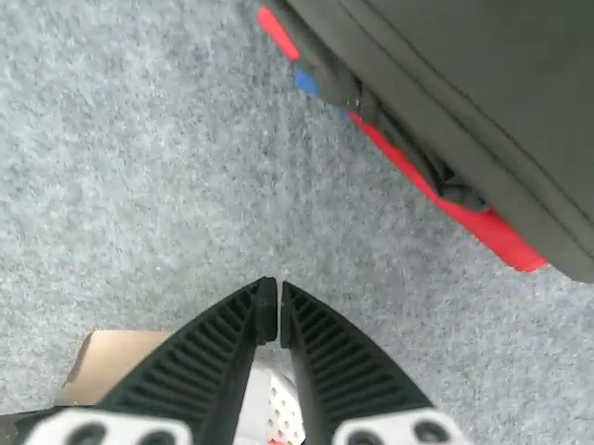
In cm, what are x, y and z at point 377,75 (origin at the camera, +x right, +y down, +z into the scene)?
(2.7, -4.7, 13.9)

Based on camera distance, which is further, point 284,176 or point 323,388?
point 284,176

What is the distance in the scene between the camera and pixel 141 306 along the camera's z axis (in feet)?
0.797

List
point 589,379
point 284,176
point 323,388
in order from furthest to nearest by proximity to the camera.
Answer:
point 589,379 → point 284,176 → point 323,388

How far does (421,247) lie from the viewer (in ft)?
0.735

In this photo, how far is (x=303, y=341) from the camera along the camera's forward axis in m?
0.104

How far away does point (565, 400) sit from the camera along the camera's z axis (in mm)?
265

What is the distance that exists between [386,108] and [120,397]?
11.6 centimetres

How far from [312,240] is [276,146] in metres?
0.053

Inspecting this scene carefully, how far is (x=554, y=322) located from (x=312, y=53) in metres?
0.209

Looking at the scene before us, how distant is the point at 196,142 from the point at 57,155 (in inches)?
2.77

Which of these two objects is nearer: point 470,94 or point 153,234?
point 470,94

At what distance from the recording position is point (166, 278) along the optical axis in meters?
0.235

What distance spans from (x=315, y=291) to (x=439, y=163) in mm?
111

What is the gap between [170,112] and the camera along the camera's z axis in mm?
199

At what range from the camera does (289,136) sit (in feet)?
0.665

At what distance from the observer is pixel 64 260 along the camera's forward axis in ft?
0.765

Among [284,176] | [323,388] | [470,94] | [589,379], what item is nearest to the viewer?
[323,388]

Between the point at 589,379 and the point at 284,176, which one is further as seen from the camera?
the point at 589,379

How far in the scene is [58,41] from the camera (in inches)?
7.43

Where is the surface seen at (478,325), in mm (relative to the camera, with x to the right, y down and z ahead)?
(106, 61, 242)

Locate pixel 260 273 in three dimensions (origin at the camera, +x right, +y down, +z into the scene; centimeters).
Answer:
(-1.8, 3.1, 23.2)

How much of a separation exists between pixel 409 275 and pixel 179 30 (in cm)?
16.7
